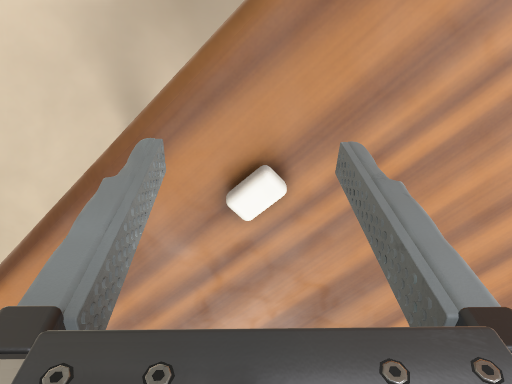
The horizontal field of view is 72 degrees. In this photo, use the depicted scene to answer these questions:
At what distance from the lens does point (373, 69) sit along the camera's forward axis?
0.667ft

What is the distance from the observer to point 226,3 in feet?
2.743

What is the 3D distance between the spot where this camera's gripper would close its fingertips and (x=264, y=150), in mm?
61

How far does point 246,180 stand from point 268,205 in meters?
0.022

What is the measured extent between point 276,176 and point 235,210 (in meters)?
0.035

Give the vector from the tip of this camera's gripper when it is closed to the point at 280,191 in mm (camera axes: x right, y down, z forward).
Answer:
(17, 16, 60)

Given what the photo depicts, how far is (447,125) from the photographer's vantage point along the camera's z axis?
0.732 feet

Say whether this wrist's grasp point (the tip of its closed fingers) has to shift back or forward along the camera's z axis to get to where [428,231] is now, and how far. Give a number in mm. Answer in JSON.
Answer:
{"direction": "back", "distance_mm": 61}

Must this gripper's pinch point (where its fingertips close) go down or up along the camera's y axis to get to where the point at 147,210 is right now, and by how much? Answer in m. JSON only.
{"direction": "down", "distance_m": 0.024}

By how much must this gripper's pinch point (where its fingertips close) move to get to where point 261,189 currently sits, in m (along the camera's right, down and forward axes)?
(0.005, 0.015, 0.058)

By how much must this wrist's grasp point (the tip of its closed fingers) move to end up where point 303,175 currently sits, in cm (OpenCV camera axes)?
(3.4, 0.6, 7.0)

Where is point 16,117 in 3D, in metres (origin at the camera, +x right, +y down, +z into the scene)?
(-0.645, -0.201, 0.955)

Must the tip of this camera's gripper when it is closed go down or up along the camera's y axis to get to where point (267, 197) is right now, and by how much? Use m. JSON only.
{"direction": "down", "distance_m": 0.020}

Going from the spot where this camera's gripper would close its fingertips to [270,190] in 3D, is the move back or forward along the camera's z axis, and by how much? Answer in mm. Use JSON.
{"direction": "forward", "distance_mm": 59}

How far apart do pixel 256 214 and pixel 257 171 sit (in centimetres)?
3.0

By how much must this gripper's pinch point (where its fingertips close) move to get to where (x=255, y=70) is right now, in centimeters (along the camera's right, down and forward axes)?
(0.2, -5.2, 3.4)

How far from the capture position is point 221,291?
29.0cm

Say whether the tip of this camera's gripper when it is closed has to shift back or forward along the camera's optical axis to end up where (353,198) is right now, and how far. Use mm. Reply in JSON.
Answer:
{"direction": "back", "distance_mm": 22}

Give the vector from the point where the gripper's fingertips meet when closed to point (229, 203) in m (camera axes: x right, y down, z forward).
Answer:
(-0.015, 0.024, 0.064)

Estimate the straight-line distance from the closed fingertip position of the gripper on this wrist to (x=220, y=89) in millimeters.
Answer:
60
